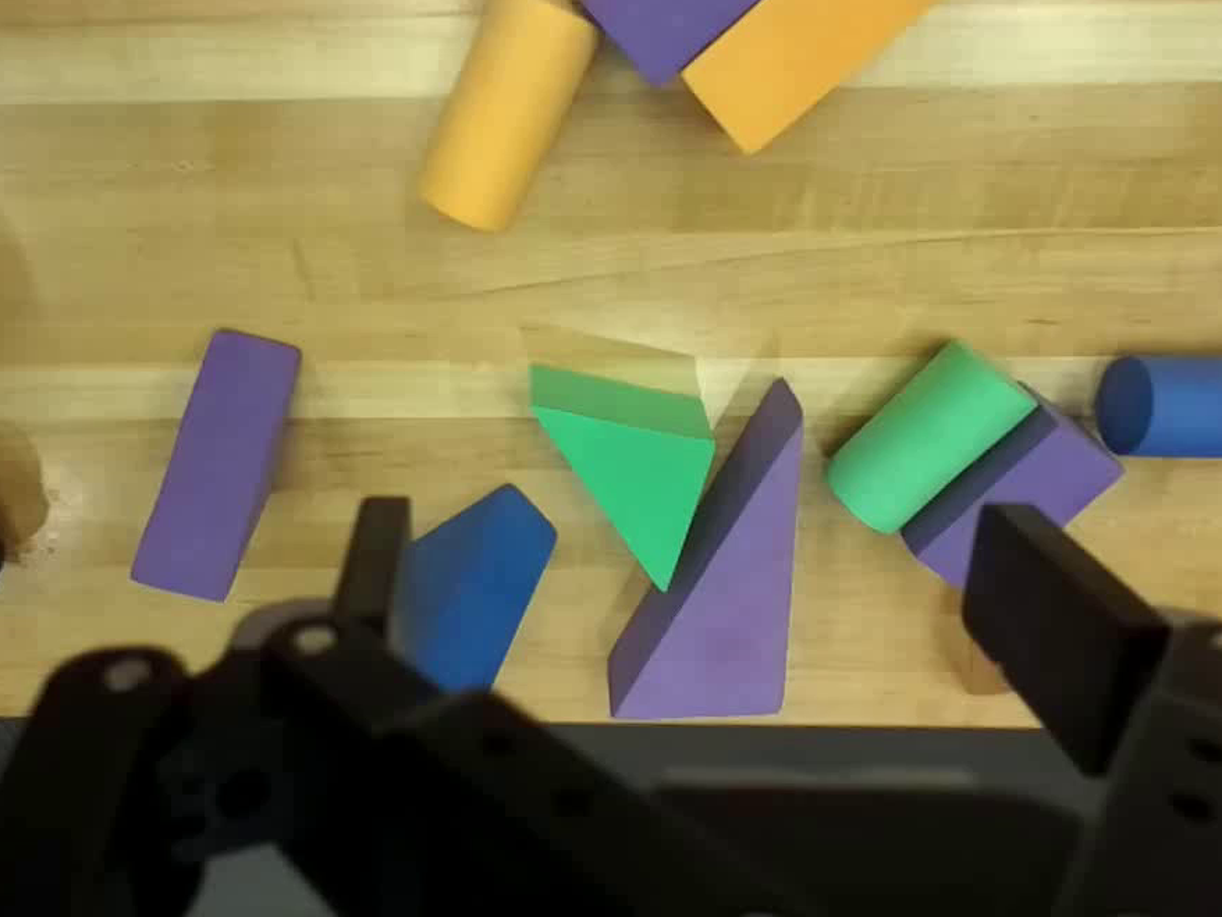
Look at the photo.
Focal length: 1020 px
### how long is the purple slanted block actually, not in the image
10.5 cm.

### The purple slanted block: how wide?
4.0 cm.

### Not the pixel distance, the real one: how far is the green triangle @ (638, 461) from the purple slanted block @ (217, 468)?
16.2 cm.

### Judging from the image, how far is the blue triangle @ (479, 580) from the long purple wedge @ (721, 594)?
10.0 cm.

